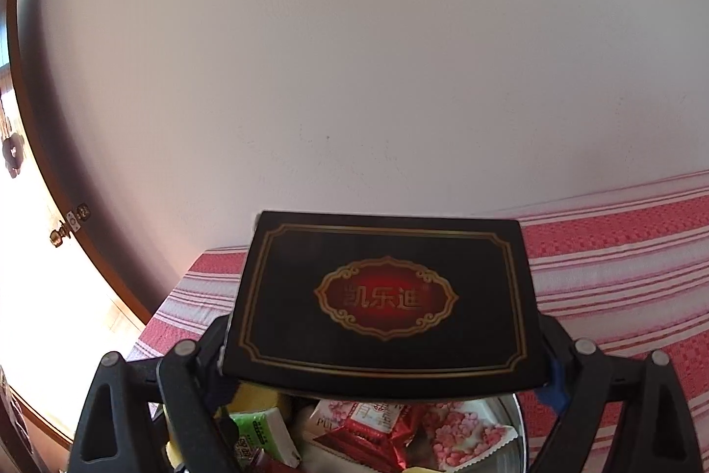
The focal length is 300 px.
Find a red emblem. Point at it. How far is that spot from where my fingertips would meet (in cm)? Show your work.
Where the fingertips would meet: at (385, 284), depth ≈ 12.9 cm
Red emblem: at (385, 297), depth ≈ 8.1 cm
Forward = object depth - fingertip depth = 8.1 - 12.9 = -4.8 cm
Right of the fingertips ≈ 0.0 cm
Down from the fingertips ≈ -1.0 cm
Distance = sqrt(forward^2 + right^2 + down^2) = sqrt((-4.8)^2 + 0.0^2 + (-1.0)^2) = 4.9 cm
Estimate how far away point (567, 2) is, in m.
0.198
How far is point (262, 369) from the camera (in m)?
0.066
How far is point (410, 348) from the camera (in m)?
0.072
